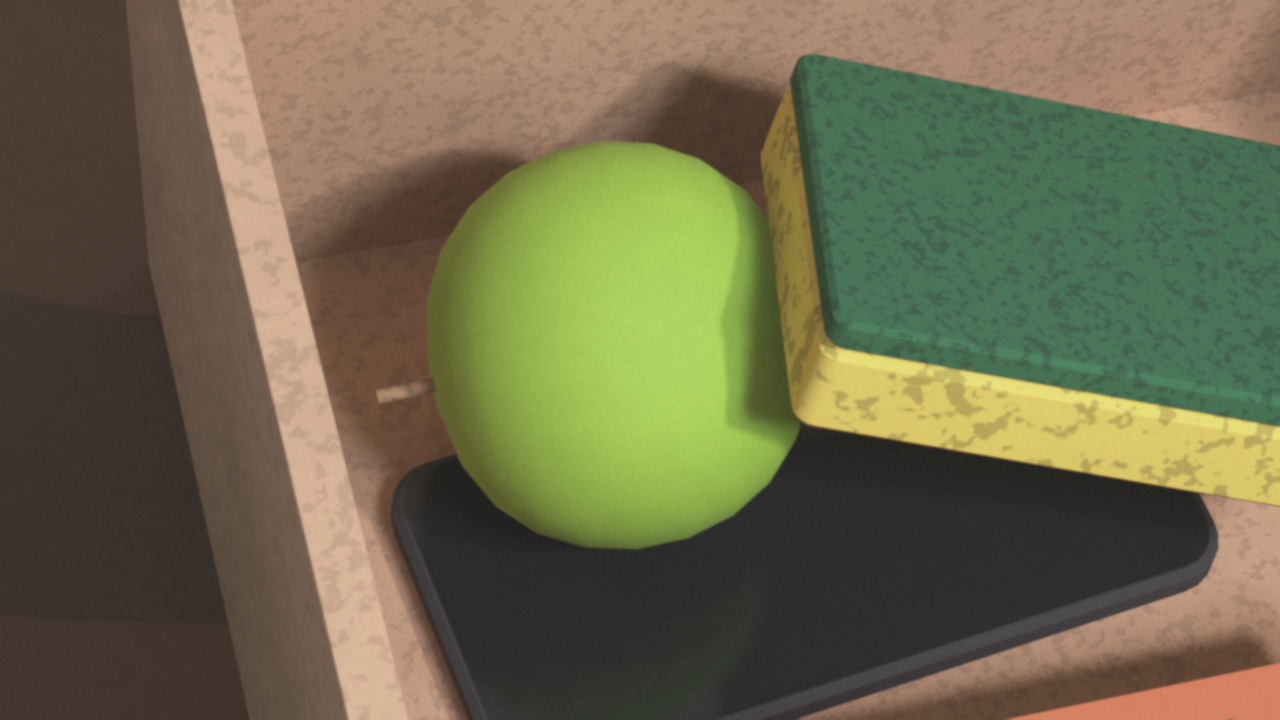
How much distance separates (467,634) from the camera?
0.64 metres

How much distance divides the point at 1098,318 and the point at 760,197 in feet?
0.41

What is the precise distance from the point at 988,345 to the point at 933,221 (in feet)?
0.10

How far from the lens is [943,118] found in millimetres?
618

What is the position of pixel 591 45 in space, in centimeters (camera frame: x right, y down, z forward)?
(-0.9, -5.7, 65.0)

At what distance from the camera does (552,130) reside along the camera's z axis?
67.0 centimetres

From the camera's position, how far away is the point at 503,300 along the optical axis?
60.0 centimetres

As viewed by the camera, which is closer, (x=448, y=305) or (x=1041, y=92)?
(x=448, y=305)

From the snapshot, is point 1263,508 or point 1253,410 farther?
point 1263,508

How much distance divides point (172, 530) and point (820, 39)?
0.15 meters

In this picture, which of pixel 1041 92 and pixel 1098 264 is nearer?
pixel 1098 264

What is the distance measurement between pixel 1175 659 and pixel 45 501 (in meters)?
0.21

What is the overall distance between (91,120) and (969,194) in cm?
19.2

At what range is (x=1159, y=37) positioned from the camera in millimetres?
696

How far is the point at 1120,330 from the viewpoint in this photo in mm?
588

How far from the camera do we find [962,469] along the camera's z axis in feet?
2.17

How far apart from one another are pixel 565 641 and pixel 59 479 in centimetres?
10.0

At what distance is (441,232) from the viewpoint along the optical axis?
690 mm

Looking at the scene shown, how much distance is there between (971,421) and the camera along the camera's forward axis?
585 mm

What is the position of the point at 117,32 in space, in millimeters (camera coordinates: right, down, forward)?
(-104, -65, 715)

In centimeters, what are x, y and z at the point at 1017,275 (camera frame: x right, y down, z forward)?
(6.2, -1.4, 59.1)
